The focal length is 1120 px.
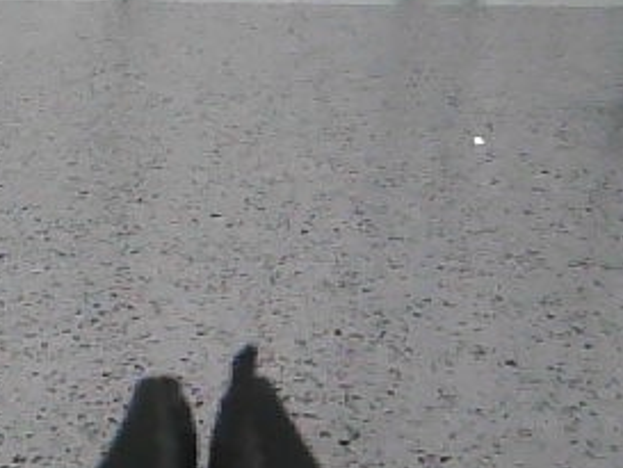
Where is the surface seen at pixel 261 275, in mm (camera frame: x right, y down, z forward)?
(-15, 12, 343)

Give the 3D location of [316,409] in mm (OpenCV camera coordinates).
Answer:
(1, 43, 284)

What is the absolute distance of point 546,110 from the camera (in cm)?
48.6

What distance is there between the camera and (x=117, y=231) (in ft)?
1.196

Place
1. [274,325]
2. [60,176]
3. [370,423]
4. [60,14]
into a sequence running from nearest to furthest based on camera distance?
[370,423], [274,325], [60,176], [60,14]

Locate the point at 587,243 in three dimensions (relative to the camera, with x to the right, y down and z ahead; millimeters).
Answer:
(88, 2, 374)

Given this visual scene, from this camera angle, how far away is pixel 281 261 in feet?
1.151

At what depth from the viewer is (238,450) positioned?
0.096 meters

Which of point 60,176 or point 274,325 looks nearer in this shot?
point 274,325

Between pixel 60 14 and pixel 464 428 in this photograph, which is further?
pixel 60 14

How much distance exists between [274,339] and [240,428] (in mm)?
211

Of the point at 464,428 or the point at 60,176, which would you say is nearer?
the point at 464,428

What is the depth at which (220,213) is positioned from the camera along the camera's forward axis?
0.380 meters

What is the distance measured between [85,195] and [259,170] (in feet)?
0.217

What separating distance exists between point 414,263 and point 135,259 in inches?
3.40

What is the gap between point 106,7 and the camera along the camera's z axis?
60.1cm

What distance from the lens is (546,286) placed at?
346mm

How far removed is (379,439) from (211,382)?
0.046 m

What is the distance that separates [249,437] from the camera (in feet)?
0.324

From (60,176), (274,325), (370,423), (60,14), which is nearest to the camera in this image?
(370,423)

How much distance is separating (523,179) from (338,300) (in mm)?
117

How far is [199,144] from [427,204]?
9.6 centimetres

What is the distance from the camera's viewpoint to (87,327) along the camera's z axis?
12.27 inches
